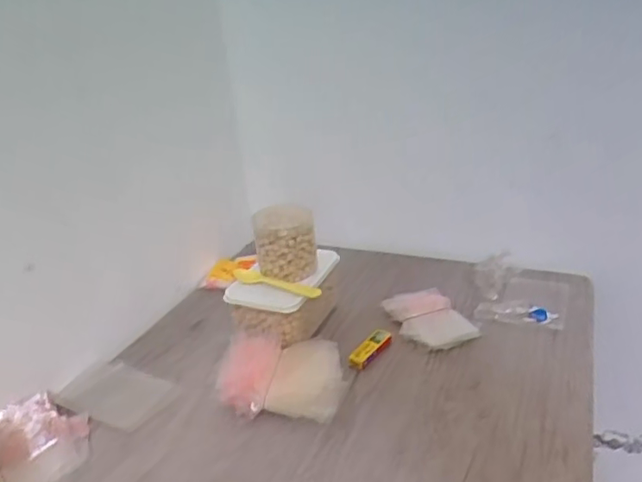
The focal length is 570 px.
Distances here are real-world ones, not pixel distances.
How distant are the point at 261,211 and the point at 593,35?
1.859ft

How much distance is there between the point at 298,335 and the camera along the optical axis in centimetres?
88.6

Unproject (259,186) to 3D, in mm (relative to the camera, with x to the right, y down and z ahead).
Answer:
(-96, -85, 876)

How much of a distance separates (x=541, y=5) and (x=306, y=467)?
64.4cm

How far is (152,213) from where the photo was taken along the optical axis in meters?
0.844

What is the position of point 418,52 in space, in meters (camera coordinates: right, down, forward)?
(0.106, -0.205, 0.615)

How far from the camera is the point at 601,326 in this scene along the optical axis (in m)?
1.176

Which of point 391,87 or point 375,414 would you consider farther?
point 375,414

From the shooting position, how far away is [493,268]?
1.097 m

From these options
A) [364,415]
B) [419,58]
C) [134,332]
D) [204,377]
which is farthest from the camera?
[134,332]

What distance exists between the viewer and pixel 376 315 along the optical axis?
1.014 meters

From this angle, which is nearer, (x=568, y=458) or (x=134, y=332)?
(x=568, y=458)

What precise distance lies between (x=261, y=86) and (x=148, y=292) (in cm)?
59.3

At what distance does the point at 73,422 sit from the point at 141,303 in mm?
319

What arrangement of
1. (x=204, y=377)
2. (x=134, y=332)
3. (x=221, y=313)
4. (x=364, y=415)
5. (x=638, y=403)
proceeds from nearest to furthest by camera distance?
(x=364, y=415)
(x=204, y=377)
(x=221, y=313)
(x=134, y=332)
(x=638, y=403)

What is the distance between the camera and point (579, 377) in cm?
80.2

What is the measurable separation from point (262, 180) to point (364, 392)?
347 millimetres

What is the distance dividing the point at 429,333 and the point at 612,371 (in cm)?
54.4

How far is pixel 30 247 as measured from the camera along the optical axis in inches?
32.80

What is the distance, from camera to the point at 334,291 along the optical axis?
3.341 feet

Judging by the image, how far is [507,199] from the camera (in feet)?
3.395

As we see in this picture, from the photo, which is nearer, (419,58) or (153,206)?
(419,58)

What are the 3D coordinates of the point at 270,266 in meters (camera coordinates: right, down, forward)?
(-0.082, 0.041, 0.917)
